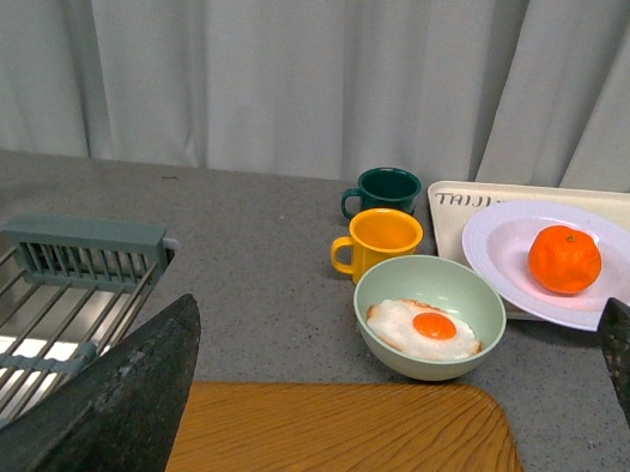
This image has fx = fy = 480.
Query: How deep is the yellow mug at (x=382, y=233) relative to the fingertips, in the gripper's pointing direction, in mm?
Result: That'd be 370 millimeters.
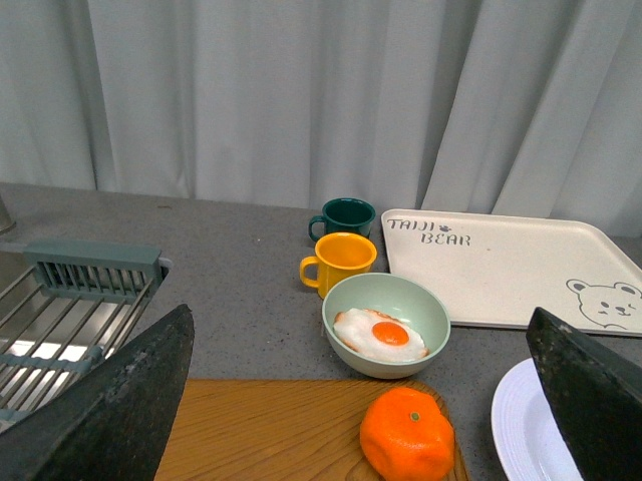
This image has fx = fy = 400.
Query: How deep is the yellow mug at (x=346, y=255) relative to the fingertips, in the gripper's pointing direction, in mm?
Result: That'd be 367 millimeters.
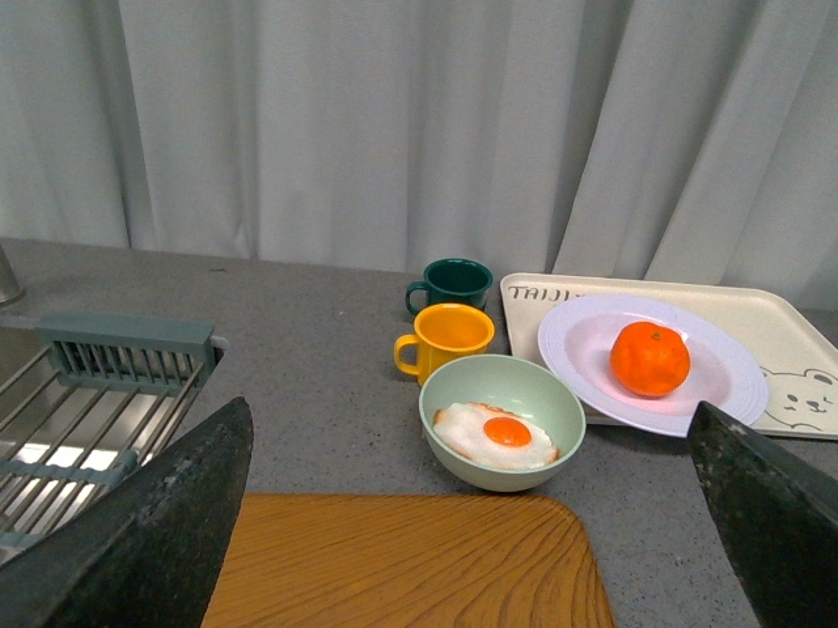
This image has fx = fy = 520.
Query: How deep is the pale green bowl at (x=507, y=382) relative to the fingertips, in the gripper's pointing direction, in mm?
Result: That'd be 304 millimeters.
